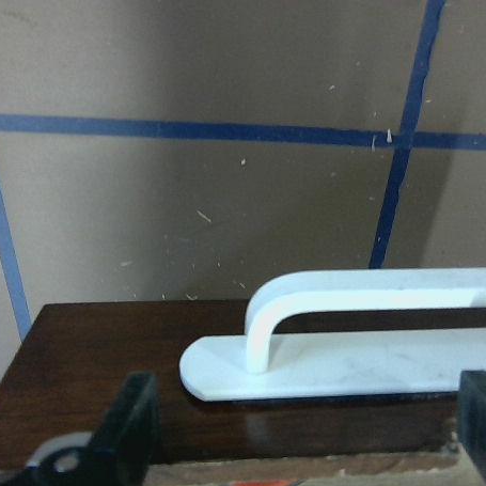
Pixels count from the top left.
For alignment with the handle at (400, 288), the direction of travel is right.
